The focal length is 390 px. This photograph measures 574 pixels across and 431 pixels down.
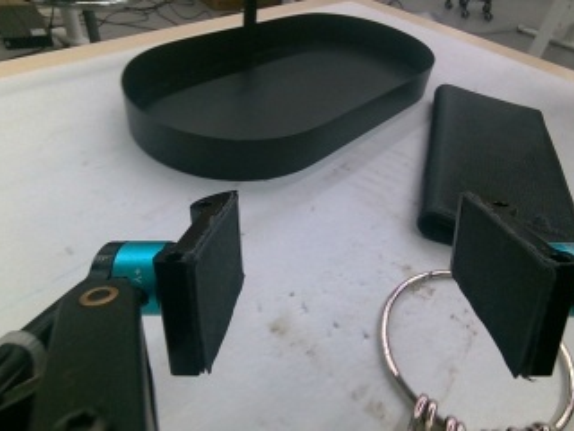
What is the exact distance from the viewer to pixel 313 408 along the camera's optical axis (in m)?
0.149

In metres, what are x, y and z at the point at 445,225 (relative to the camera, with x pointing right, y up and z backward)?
(0.089, -0.006, -0.211)

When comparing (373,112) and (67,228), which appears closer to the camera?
(67,228)

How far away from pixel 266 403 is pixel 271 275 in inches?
2.41

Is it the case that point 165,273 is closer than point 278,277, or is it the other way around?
point 165,273

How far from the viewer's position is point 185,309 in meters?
0.076

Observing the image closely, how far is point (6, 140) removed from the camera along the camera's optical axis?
25.4cm

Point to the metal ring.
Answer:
[404,311]

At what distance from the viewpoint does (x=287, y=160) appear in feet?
0.798

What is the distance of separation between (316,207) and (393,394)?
0.368 feet

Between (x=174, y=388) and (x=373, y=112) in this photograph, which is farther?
(x=373, y=112)

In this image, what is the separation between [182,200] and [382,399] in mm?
148

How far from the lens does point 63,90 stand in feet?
0.999

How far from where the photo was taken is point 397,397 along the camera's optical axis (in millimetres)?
154

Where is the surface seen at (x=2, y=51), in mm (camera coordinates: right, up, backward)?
(-1203, 697, -1731)

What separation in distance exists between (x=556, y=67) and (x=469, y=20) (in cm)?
286.1

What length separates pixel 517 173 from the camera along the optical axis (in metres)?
0.242

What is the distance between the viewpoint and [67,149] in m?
0.252
